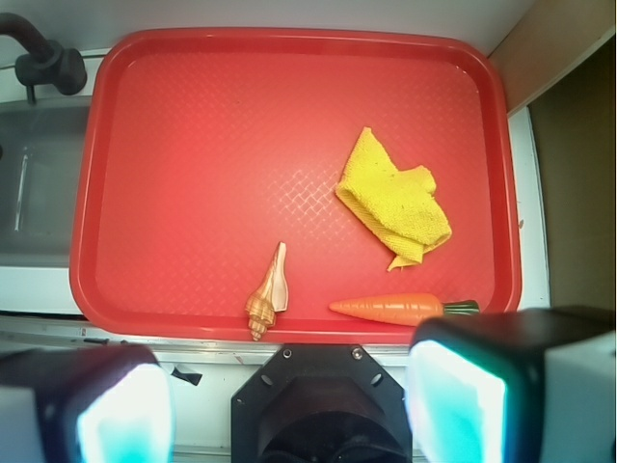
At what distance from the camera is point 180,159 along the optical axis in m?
0.303

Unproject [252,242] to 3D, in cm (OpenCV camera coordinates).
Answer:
(-3.8, 0.6, 29.4)

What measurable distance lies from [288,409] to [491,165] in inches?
11.43

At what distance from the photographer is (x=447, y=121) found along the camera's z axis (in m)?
0.314

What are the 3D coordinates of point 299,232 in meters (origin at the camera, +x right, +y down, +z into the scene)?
(0.006, -0.003, 0.295)

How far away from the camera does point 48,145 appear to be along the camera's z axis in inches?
12.01

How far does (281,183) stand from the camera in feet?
0.987

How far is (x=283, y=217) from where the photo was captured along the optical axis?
29.7 cm

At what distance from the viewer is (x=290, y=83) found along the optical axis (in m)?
0.314

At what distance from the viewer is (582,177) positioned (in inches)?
10.84

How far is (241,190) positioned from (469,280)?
23.2cm

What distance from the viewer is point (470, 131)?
31.4 centimetres

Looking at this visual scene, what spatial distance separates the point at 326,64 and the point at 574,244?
0.995 feet

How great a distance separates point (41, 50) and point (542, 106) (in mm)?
506

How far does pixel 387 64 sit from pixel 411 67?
0.084ft

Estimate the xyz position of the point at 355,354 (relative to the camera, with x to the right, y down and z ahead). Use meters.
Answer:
(0.052, 0.099, 0.265)

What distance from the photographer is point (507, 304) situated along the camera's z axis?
284mm

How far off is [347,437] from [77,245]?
0.884ft
